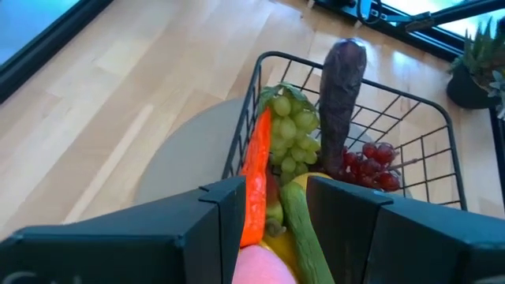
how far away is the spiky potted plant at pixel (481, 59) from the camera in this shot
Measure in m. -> 0.437 m
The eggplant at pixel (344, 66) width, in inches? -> 1.3 in
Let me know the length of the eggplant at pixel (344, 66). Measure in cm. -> 13.7 cm
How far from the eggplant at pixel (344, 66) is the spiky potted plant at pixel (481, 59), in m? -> 0.373 m
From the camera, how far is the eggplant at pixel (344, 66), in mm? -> 239 mm
